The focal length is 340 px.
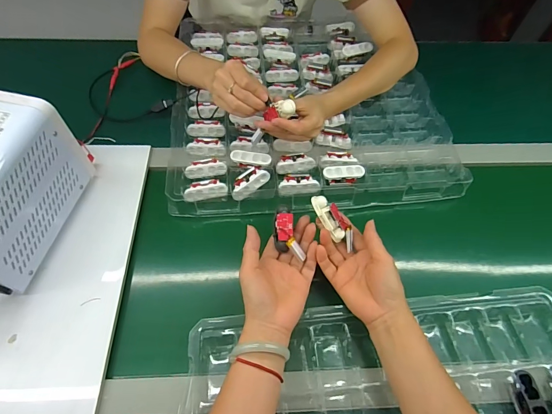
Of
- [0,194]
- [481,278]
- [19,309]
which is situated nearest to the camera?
[0,194]

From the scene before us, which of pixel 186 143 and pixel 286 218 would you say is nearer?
pixel 286 218

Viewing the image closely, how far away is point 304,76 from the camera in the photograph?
0.656m

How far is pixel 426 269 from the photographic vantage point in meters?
0.475

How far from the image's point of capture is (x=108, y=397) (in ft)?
1.227

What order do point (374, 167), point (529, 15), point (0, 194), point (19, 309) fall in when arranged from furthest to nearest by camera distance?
point (529, 15) → point (374, 167) → point (19, 309) → point (0, 194)

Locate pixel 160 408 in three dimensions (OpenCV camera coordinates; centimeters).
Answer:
(-12.7, 22.3, 37.5)

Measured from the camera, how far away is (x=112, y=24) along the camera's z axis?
581mm

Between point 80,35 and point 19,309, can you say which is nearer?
point 19,309

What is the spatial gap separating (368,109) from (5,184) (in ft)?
1.786

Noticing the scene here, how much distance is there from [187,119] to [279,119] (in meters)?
0.200

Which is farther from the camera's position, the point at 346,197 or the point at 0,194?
the point at 346,197

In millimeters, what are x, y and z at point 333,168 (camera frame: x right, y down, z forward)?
(90, -60, 526)

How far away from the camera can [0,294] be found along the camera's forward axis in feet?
1.314

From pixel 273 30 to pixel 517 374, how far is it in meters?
0.719

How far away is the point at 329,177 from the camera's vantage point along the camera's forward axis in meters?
0.526

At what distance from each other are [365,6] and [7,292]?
2.309 ft

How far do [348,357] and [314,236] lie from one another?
149mm

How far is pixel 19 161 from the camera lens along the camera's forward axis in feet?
1.211

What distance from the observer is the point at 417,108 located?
622 mm

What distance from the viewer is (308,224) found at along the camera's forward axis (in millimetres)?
435

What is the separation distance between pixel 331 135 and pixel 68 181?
0.397m

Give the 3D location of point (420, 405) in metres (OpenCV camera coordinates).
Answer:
(0.138, 0.190, 0.324)
